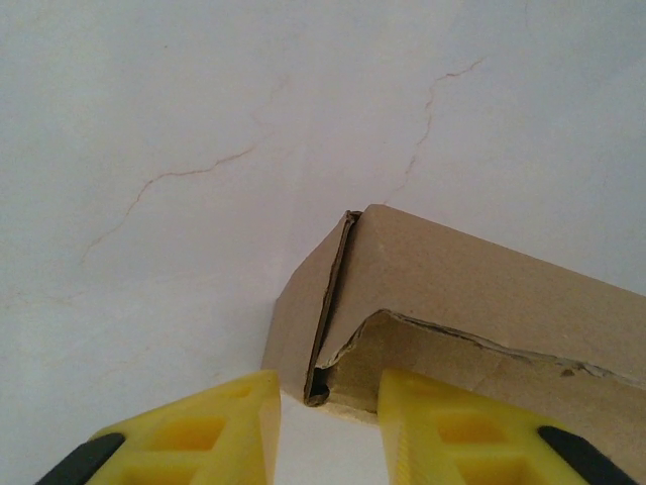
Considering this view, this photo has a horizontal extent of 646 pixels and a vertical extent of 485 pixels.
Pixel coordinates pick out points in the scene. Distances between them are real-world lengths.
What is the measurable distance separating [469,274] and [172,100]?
0.258 m

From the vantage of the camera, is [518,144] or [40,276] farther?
[518,144]

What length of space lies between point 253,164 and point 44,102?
14.0 cm

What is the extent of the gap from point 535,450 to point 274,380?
51 mm

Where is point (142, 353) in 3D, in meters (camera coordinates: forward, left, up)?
(0.227, 0.104, -0.064)

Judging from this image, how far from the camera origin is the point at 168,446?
66 mm

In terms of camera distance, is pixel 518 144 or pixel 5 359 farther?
pixel 518 144

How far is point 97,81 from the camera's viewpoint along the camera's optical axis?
0.268 m

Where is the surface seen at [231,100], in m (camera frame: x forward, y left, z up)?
(0.286, 0.066, 0.102)

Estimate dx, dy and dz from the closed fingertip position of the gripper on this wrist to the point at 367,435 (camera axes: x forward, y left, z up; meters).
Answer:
(0.147, -0.025, -0.083)

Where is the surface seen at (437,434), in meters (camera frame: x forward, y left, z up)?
(0.064, -0.019, -0.031)

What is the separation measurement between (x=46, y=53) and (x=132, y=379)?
225mm

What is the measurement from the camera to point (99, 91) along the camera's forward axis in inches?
10.48

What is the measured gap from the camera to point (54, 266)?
0.229 m

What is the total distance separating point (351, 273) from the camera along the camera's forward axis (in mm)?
87

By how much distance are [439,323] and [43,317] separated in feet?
0.773

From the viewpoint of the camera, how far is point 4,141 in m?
0.243

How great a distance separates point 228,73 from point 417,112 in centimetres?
15.0

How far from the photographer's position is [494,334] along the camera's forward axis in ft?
0.229

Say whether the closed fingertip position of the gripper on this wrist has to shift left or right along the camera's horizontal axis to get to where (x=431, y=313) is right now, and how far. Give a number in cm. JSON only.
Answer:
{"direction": "right", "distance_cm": 1.7}

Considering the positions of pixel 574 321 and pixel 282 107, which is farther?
pixel 282 107

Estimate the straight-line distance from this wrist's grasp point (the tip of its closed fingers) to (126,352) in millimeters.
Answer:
176

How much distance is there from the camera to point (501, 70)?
0.353 m

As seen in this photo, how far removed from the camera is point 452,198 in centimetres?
30.3

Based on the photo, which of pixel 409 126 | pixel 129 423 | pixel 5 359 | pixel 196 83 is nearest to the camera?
pixel 129 423

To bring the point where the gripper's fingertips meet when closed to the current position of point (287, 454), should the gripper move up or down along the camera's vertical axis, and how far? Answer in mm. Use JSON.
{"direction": "down", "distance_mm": 88}

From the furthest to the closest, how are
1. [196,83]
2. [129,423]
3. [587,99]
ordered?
[587,99] → [196,83] → [129,423]
